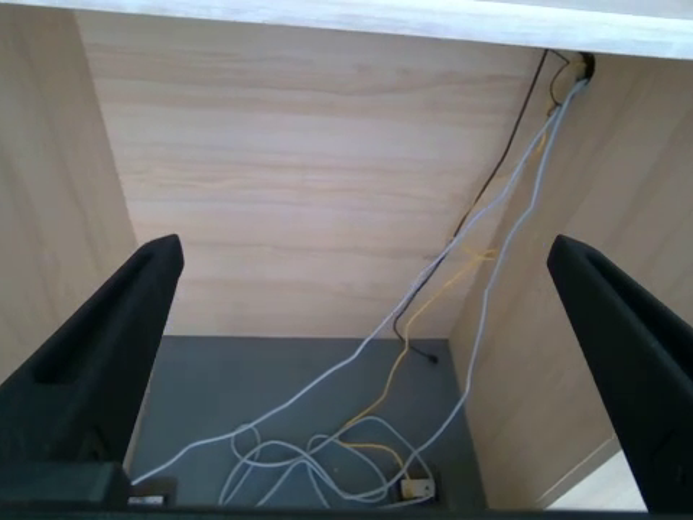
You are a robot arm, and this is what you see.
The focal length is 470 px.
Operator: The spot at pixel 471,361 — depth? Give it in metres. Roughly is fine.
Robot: 1.07
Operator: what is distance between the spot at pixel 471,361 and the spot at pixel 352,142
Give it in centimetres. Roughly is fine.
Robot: 57
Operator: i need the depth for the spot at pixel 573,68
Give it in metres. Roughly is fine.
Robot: 0.72
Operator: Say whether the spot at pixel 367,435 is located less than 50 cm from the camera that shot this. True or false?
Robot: false
